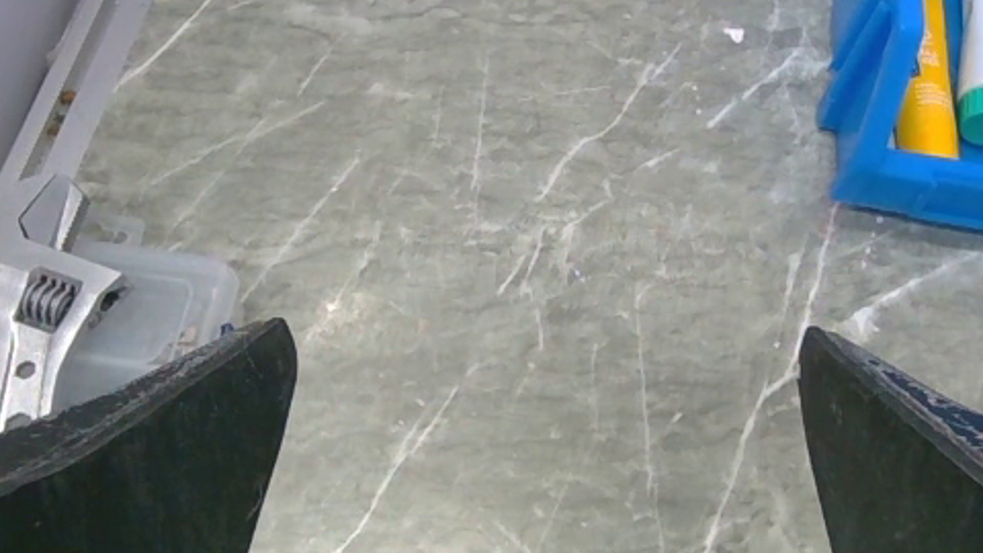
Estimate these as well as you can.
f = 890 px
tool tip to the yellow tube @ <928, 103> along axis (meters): 0.271
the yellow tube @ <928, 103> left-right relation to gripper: right
